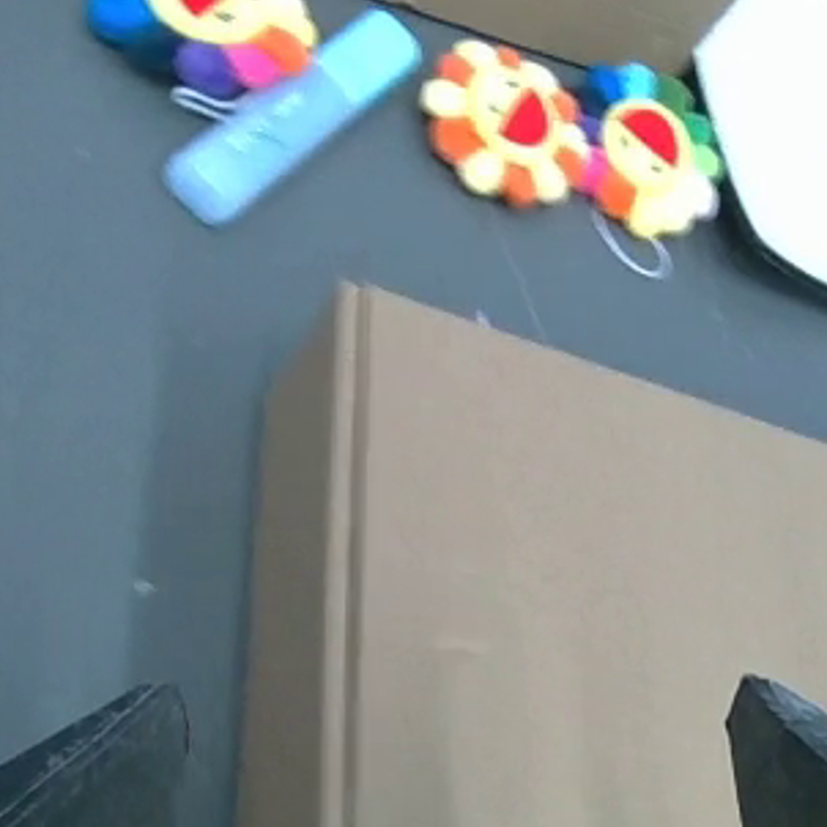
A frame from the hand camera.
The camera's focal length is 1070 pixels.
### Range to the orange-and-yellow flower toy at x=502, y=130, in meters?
That's 0.38 m.

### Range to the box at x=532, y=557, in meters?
That's 0.26 m.

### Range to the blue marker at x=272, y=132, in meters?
That's 0.33 m.

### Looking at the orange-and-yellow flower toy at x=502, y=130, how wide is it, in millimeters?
roughly 65 mm

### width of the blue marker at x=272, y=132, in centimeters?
2 cm, roughly.

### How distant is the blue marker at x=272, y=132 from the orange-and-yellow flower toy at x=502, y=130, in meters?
0.09 m

